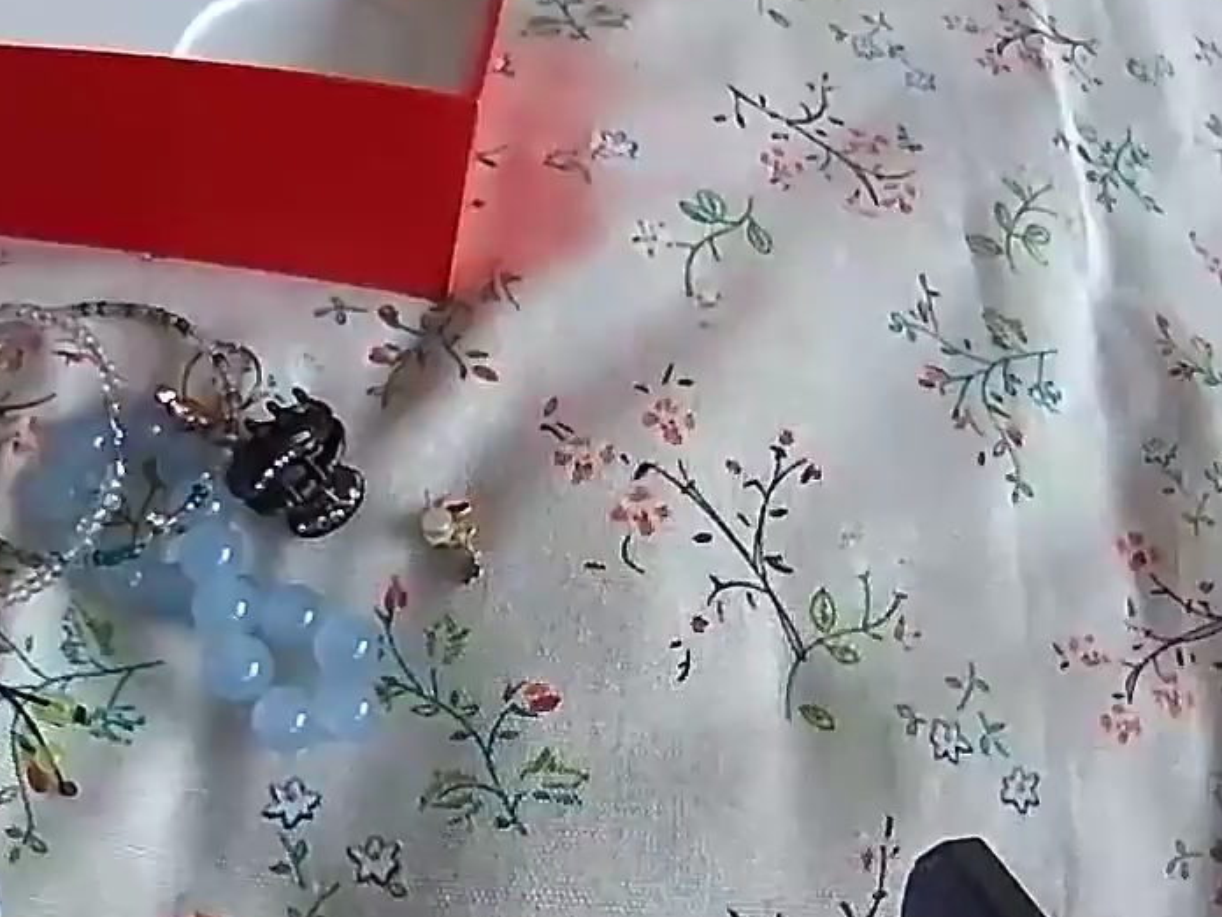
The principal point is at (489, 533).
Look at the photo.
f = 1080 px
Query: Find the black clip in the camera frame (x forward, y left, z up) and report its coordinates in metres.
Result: [0.197, 0.030, 0.015]
